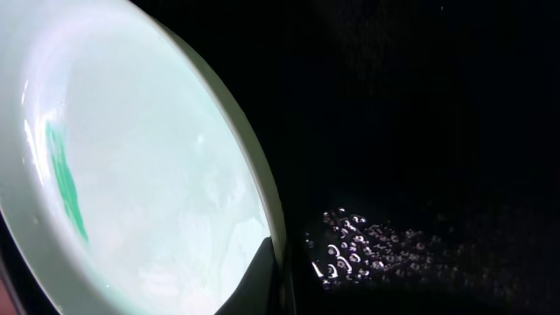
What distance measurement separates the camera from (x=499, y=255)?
10.2cm

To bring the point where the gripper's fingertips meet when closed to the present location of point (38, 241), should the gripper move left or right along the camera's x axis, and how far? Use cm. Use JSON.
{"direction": "left", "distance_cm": 14.8}

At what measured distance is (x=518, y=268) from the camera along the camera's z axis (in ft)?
0.33

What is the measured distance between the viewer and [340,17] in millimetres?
105

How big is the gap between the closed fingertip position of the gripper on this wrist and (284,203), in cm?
3.6

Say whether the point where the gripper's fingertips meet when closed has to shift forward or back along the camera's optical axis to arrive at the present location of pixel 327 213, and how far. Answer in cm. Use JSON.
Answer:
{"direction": "forward", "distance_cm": 2.6}

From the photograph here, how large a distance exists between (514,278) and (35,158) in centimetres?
24.5

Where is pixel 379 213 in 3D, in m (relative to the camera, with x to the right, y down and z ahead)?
(0.041, 0.023, 0.114)

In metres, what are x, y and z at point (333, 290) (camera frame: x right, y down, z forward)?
(0.025, 0.060, 0.127)

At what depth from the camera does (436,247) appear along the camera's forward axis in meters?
0.11

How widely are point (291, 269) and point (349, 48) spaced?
81mm

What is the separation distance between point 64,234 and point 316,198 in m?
0.16

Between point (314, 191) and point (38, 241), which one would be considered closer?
point (314, 191)

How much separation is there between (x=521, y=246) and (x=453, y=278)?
26 millimetres

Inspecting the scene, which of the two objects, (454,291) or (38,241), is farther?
(38,241)

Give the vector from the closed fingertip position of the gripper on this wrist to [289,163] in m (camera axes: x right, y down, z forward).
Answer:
(0.005, -0.032, 0.028)

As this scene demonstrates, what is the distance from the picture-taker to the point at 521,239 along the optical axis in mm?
98

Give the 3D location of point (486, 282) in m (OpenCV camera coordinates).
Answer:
(0.078, 0.047, 0.105)

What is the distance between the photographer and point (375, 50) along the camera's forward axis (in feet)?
0.34

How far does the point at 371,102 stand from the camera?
0.11 metres

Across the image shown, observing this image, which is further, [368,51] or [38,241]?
[38,241]

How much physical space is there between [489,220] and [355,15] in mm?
89

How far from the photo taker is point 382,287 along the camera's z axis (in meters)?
0.12

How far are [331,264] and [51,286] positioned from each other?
0.17m

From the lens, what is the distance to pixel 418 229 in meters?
0.11
